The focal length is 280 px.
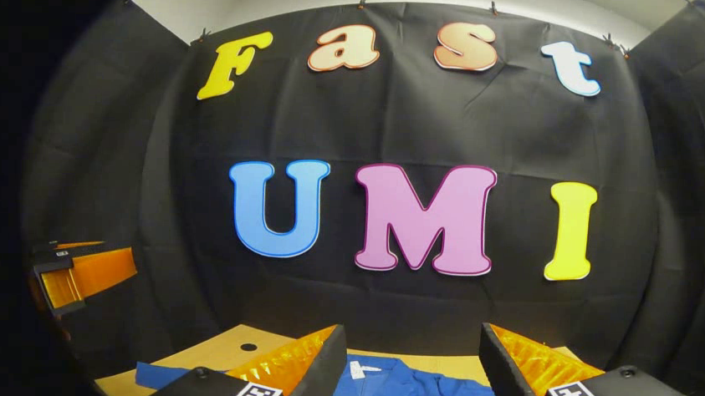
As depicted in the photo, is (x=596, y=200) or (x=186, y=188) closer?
(x=596, y=200)

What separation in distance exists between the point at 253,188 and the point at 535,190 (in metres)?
0.771

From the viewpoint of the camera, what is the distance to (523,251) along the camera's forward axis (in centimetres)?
56.6

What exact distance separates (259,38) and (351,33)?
0.345 metres

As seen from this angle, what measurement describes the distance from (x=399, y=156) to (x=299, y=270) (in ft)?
1.445

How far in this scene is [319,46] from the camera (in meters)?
0.755

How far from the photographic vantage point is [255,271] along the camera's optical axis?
2.457 feet

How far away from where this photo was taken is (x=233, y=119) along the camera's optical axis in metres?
0.743

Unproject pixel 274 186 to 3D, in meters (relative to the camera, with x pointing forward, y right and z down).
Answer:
(0.736, -0.222, -0.038)

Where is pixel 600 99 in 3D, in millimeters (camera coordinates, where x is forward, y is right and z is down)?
(547, 804, -417)

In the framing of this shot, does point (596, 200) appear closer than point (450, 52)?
Yes

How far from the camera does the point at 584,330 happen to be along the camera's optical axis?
48.9 cm

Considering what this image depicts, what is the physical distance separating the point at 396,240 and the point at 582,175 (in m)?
0.577

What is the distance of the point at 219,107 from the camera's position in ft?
2.460

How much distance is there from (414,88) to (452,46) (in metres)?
0.257

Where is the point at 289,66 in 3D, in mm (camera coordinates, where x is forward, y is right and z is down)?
(750, -225, -475)

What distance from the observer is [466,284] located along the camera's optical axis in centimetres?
59.9

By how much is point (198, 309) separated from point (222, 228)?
0.356 m

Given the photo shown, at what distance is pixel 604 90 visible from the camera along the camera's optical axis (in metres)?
0.545

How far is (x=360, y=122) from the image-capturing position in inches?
27.66

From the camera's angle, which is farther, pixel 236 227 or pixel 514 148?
pixel 236 227
